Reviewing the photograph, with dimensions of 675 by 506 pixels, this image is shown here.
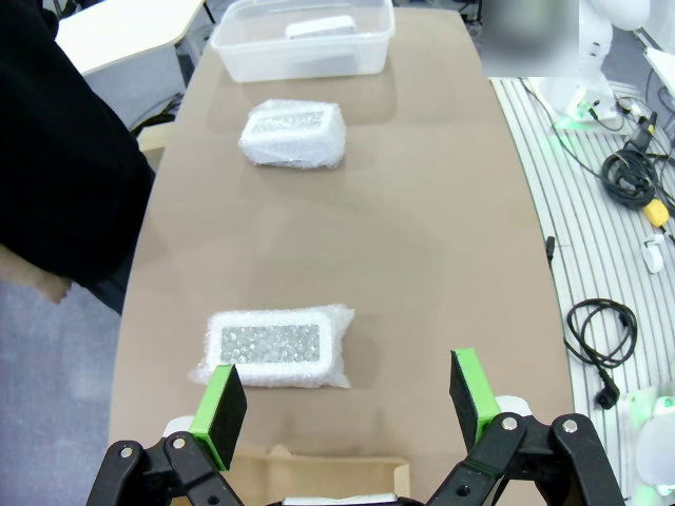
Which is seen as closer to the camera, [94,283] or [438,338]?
[438,338]

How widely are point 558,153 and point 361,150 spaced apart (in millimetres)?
475

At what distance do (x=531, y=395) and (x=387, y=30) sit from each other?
0.59 metres

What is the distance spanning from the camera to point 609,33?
55.9 centimetres

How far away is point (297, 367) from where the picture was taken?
38.8cm

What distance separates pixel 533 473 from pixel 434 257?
0.41 m

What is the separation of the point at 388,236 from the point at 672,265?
0.65m

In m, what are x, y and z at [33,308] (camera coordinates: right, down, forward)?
(-1.623, 0.259, 1.543)

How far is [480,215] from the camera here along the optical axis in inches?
20.36

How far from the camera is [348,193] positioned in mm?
545

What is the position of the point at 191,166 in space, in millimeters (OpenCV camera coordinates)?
(-249, -155, 592)

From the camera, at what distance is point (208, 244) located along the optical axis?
524 millimetres

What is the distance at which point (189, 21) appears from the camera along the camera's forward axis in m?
0.83

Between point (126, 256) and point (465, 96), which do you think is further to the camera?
point (126, 256)

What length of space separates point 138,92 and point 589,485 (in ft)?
8.82

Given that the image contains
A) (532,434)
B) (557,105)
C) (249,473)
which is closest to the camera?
(532,434)

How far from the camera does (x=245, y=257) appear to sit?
1.675 feet

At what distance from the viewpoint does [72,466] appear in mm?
1204

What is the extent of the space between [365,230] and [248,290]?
17.5 centimetres

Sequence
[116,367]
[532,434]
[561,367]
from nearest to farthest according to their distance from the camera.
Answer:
[532,434] → [561,367] → [116,367]

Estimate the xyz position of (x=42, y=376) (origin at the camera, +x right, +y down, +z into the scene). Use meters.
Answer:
(-1.440, 0.568, 1.384)

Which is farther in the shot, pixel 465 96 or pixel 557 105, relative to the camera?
pixel 557 105

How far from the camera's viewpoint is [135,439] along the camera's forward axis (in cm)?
40.8
